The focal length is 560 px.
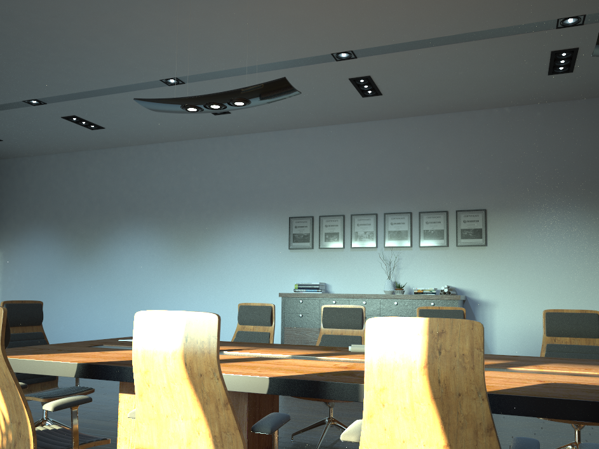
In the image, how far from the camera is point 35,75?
6603mm

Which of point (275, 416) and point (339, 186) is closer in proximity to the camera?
point (275, 416)

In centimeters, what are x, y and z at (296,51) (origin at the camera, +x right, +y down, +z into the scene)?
(-3, -179, 590)

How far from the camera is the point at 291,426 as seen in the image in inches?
200

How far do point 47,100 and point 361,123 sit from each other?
4.29 m

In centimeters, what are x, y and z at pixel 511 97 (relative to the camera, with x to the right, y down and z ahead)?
(265, -159, 717)

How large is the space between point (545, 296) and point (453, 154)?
86.1 inches

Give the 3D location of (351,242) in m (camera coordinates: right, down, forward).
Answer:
(0.74, 0.25, 8.02)

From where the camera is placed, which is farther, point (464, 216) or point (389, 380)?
point (464, 216)

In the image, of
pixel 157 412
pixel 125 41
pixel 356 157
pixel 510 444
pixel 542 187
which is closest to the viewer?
pixel 157 412

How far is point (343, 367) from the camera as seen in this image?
10.2 feet

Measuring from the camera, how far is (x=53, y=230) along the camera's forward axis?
396 inches

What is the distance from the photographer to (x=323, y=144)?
27.5ft

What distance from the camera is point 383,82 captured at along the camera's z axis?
6735 mm

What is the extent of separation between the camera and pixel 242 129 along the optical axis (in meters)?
8.63

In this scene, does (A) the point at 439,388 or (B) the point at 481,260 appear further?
(B) the point at 481,260

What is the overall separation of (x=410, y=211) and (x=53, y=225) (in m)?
6.38

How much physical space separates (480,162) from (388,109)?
4.64 ft

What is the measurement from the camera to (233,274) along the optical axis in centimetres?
866

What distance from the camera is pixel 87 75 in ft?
21.7

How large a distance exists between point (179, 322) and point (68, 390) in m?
2.69

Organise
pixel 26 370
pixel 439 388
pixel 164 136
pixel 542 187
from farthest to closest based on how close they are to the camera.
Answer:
pixel 164 136, pixel 542 187, pixel 26 370, pixel 439 388

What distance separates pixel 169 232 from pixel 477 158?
4.87 metres
